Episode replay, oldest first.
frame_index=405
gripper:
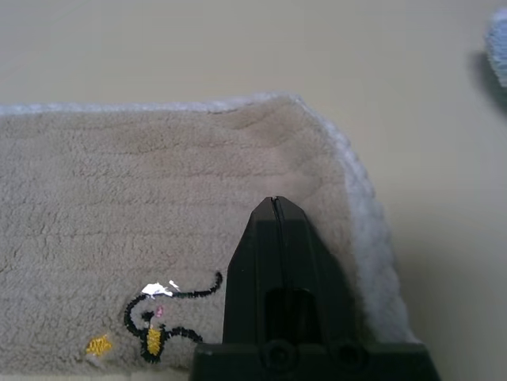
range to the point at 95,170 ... 0.143 m
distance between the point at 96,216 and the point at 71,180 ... 0.024 m
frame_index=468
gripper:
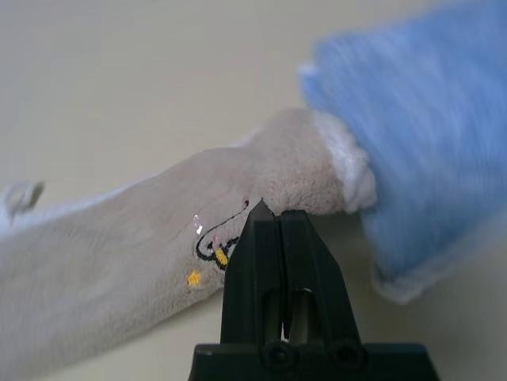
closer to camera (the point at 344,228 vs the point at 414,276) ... the point at 414,276
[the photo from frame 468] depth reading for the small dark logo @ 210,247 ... 0.141 m
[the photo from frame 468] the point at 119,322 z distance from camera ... 0.165 m
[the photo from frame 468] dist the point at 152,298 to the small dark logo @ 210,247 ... 0.046 m
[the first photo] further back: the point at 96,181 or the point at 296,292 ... the point at 96,181
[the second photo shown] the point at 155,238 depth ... 0.159 m
